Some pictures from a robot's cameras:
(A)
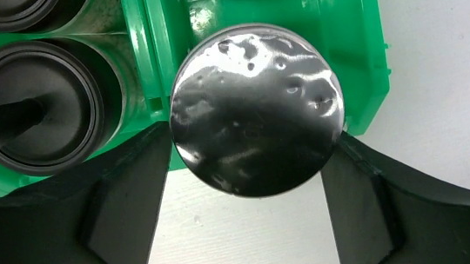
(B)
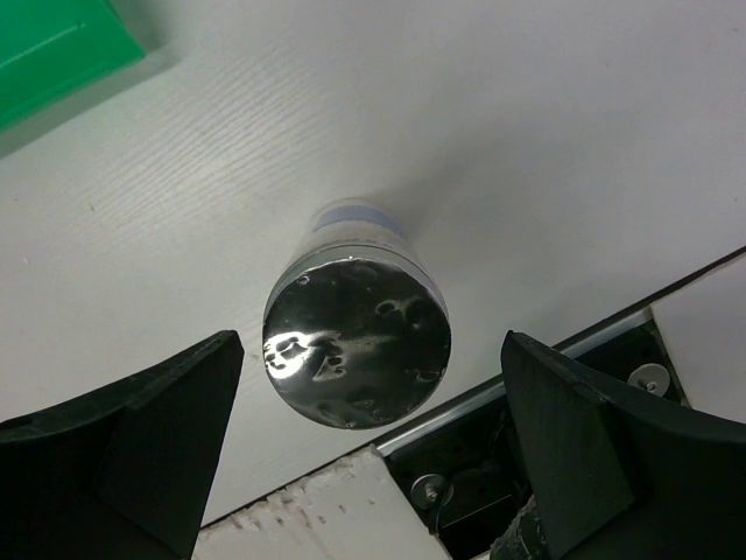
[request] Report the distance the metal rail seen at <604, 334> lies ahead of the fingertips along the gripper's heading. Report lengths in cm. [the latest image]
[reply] 8.7cm
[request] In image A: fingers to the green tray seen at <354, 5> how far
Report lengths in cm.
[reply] 9.5cm
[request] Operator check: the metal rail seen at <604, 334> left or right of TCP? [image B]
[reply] Right
